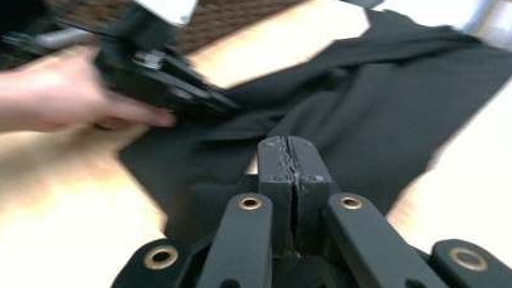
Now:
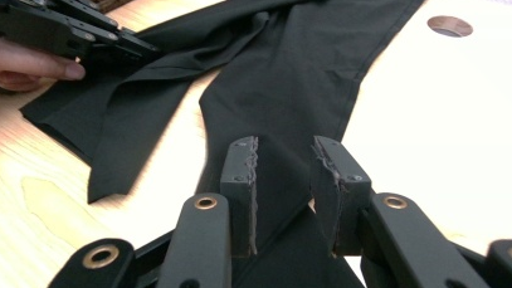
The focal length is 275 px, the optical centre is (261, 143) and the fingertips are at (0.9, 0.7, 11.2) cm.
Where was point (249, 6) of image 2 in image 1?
[327, 67]
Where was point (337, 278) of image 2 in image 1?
out of view
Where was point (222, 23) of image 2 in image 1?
[298, 84]
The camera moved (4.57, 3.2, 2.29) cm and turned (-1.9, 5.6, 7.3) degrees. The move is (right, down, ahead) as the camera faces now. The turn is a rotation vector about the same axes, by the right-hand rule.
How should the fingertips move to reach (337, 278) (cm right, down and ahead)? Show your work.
In image 1: out of view, so can't triangulate
Estimated depth ≈ 15.9 cm
Right of the camera = (x - centre x) * depth / focal length = (337 - 261) * 15.9 / 275 = 4.4 cm
Down from the camera = (y - centre y) * depth / focal length = (278 - 143) * 15.9 / 275 = 7.8 cm
Offset = (right, down, depth) - fingertips = (4.4, 7.8, 15.9) - (0.9, 0.7, 11.2) = (3.5, 7.1, 4.7) cm
If I closed now, would that point be between the fingertips? no
